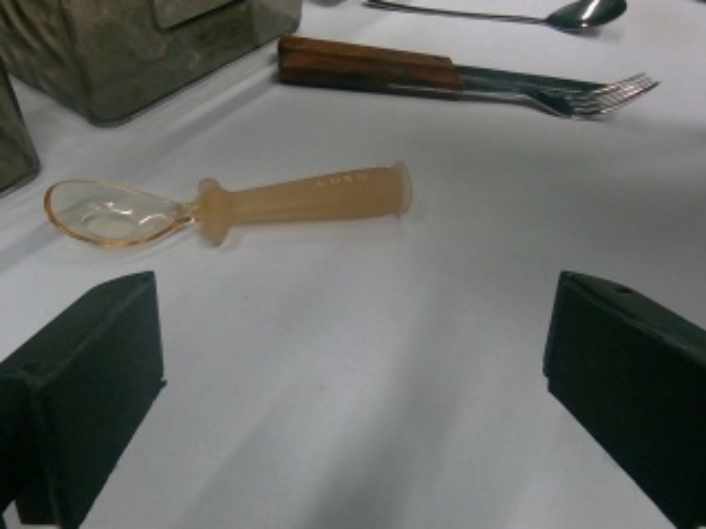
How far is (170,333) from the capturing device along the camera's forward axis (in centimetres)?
14.6

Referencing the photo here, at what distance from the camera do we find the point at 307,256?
0.177 m

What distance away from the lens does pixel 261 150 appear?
0.211m

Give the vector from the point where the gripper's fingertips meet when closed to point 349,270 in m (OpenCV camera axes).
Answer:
(-0.001, -0.006, 0.063)

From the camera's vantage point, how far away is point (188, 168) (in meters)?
0.195

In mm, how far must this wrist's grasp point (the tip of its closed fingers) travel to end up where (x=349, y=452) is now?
49

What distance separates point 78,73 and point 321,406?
164 millimetres

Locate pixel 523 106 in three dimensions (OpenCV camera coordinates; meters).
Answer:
(0.094, -0.088, 0.275)

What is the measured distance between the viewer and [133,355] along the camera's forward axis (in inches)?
3.04

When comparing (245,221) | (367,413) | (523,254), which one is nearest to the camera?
(367,413)

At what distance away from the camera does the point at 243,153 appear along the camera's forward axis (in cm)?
20.8

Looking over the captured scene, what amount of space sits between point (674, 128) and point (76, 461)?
32.9 centimetres

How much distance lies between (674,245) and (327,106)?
0.169 m

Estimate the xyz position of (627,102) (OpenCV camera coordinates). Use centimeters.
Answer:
(15.7, -9.3, 28.9)

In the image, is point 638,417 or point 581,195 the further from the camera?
point 581,195

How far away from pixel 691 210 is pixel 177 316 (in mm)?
235

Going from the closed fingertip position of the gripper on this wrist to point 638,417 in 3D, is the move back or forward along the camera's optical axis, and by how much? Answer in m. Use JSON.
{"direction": "back", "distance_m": 0.039}

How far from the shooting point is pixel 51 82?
199 mm

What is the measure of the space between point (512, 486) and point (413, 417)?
0.032 m

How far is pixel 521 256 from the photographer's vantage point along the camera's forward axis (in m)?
0.197

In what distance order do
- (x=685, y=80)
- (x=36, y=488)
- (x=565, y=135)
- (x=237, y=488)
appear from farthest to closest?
(x=685, y=80) > (x=565, y=135) > (x=237, y=488) > (x=36, y=488)

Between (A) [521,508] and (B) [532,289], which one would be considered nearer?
(A) [521,508]

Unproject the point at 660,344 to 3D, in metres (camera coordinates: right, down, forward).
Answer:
(0.043, 0.011, 0.071)

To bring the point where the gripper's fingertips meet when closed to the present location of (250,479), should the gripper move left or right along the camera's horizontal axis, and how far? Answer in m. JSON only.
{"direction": "left", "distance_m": 0.027}

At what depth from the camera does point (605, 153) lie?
258mm

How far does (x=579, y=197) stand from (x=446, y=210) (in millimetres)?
68
